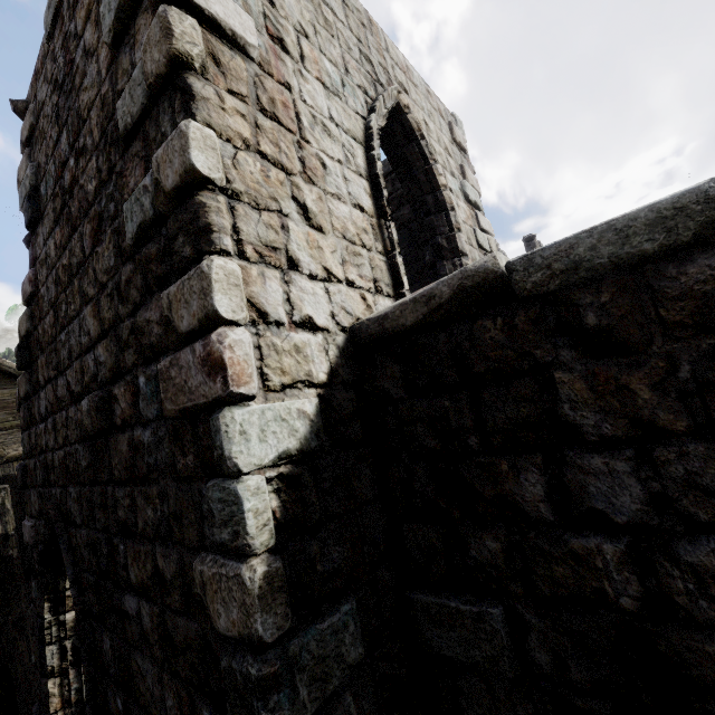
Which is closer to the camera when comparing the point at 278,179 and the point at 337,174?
the point at 278,179

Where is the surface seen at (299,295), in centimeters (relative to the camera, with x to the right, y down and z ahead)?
(-40, -43, 248)

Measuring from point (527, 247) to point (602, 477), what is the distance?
15127 mm

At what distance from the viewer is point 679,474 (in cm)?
162

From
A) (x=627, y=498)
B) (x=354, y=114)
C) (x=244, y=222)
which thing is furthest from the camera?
(x=354, y=114)

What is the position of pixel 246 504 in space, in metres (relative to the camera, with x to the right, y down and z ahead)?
(-0.56, 0.74, 1.79)

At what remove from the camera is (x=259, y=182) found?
8.02ft

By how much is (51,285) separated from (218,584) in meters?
4.26

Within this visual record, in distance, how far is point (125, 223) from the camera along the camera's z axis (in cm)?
264

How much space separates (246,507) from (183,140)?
2072 mm

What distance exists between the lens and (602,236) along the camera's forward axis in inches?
69.1

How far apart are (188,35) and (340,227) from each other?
152 centimetres

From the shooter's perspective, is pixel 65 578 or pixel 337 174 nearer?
pixel 337 174

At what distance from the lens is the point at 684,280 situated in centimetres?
160

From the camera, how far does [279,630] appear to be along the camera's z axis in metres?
1.74

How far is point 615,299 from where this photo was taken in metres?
1.76

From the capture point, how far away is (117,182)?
9.37 ft

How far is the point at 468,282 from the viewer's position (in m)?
2.18

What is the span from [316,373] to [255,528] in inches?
39.7

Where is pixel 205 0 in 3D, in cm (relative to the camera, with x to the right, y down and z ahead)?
(-101, -237, 237)

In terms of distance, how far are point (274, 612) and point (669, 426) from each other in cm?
206

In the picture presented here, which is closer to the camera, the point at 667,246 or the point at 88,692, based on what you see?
the point at 667,246

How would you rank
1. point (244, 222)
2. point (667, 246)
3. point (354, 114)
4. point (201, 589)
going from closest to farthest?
point (667, 246) → point (201, 589) → point (244, 222) → point (354, 114)
